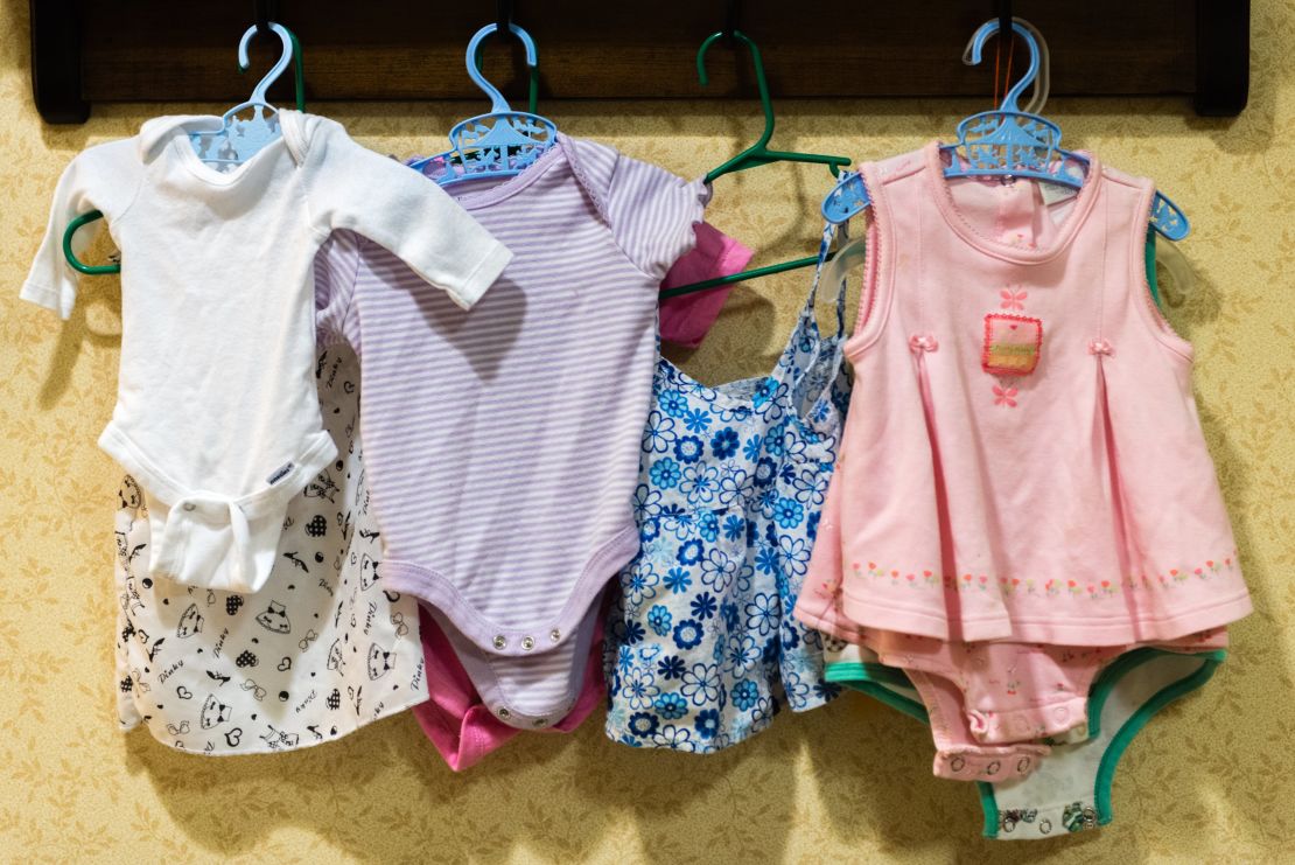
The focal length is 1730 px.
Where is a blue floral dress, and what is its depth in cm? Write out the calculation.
Location: (727, 550)
Edges: (676, 748), (827, 232)
Size in the image = sqrt((827 - 676)^2 + (748 - 232)^2) = 538 px
Physical size ≈ 39.8 cm
Distance from the camera = focal length * physical size / size in the image = 1730 * 39.8 / 538 = 128.0 cm
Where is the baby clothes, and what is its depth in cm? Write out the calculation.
Location: (518, 411)
Edges: (492, 711), (560, 137)
Size in the image = sqrt((560 - 492)^2 + (711 - 137)^2) = 578 px
Physical size ≈ 42.3 cm
Distance from the camera = focal length * physical size / size in the image = 1730 * 42.3 / 578 = 126.6 cm
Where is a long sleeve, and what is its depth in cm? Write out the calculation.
Location: (398, 213)
Edges: (284, 114), (494, 280)
Size in the image = sqrt((494 - 284)^2 + (280 - 114)^2) = 268 px
Physical size ≈ 19.2 cm
Distance from the camera = focal length * physical size / size in the image = 1730 * 19.2 / 268 = 123.9 cm
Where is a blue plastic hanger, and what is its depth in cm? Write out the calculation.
Location: (1007, 150)
Edges: (827, 193), (1180, 209)
Size in the image = sqrt((1180 - 827)^2 + (209 - 193)^2) = 353 px
Physical size ≈ 25.8 cm
Distance from the camera = focal length * physical size / size in the image = 1730 * 25.8 / 353 = 126.4 cm
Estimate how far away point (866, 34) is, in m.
1.358
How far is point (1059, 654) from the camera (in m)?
1.256
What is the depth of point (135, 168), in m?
1.275
